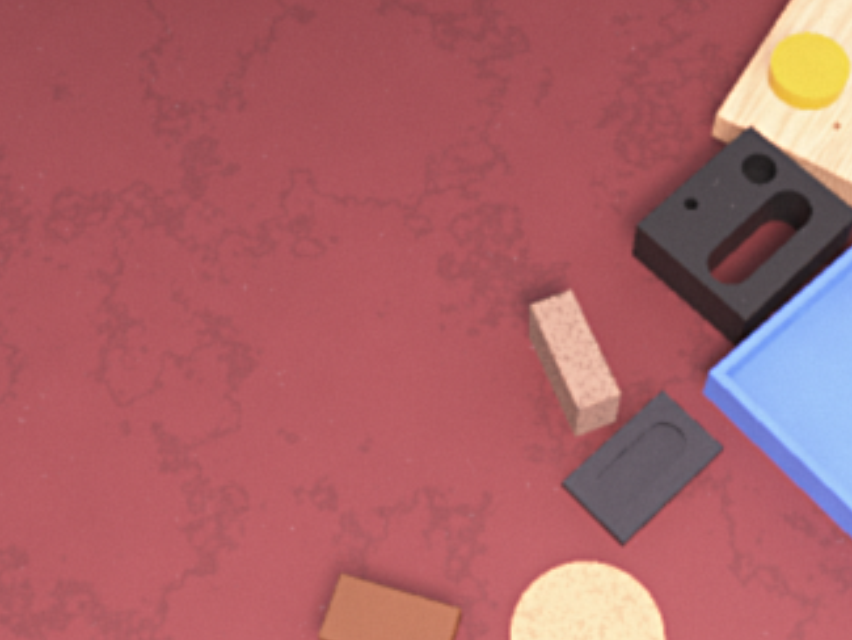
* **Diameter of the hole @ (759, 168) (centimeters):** 2
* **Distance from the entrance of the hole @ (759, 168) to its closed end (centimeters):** 2
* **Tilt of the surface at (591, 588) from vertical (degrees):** 90
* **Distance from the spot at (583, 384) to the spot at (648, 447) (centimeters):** 6
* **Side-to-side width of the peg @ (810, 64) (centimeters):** 5
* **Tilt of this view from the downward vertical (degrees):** 25
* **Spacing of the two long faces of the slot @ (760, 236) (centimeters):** 3
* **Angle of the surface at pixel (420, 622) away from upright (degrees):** 90
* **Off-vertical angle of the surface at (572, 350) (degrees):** 89
